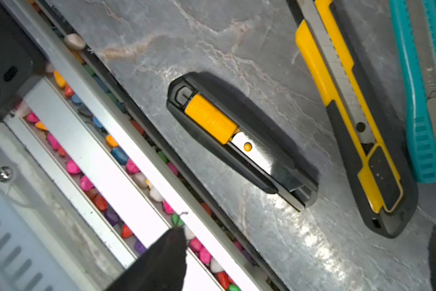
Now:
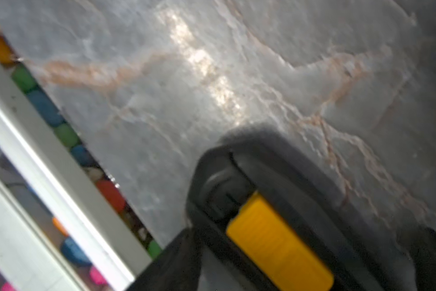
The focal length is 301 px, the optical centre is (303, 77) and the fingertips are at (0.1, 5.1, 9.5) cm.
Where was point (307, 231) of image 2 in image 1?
[222, 106]
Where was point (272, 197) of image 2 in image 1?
[204, 93]
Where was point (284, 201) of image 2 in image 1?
[210, 94]
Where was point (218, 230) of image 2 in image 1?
[182, 113]
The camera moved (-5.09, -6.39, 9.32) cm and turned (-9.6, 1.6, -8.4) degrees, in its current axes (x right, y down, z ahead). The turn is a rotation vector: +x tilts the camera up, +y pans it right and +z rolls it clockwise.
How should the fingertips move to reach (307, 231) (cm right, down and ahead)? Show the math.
Same point in image 1: (222, 106)
Lens distortion: small
Without the rotation = (222, 106) rotated by (9.6, -1.6, 8.4) degrees = (213, 43)
Disparity in y = 43 - 231 = -188 px
Pixels from centre = 43 - 77 = -34 px
Depth = (focal length × move down - pixels from centre × move ahead) / disparity = (301 × (-6.39) - (-34) × 9.32) / (-188) = (-1923.39 - (-316.88)) / (-188) = -1606.51 / (-188) = 8.5 cm
Right of the camera ≈ 0.1 cm
Down from the camera ≈ 4.0 cm
Offset = (right, down, depth) - fingertips = (0.1, 4.0, 8.5) - (0.1, 5.1, 9.5) = (0.0, -1.1, -1.0) cm
Between the fingers? maybe
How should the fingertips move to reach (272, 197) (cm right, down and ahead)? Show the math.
Same point in image 1: (204, 93)
Lens distortion: small
Without the rotation = (204, 93) rotated by (9.6, -1.6, 8.4) degrees = (196, 27)
Disparity in y = 27 - 197 = -170 px
Pixels from centre = 27 - 77 = -50 px
Depth = (focal length × move down - pixels from centre × move ahead) / disparity = (301 × (-6.39) - (-50) × 9.32) / (-170) = (-1923.39 - (-466)) / (-170) = -1457.39 / (-170) = 8.6 cm
Right of the camera ≈ -0.9 cm
Down from the camera ≈ 3.2 cm
Offset = (right, down, depth) - fingertips = (-0.9, 3.2, 8.6) - (0.1, 5.1, 9.5) = (-1.0, -1.9, -0.9) cm
Between the fingers? no
